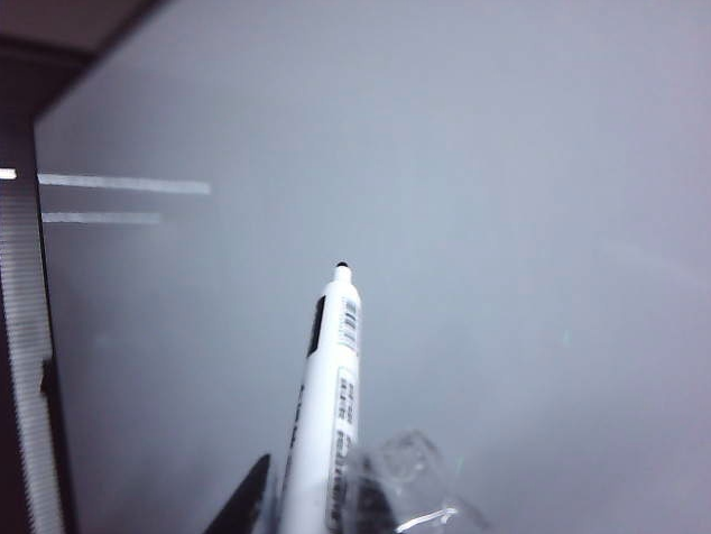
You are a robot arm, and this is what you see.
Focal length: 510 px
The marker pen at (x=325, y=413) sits 12 centimeters from the camera.
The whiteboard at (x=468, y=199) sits 32 centimeters from the camera.
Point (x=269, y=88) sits 45 centimeters from the camera.
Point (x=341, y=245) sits 40 centimeters from the camera.
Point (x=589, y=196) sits 27 centimeters from the camera.
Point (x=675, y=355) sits 24 centimeters from the camera.
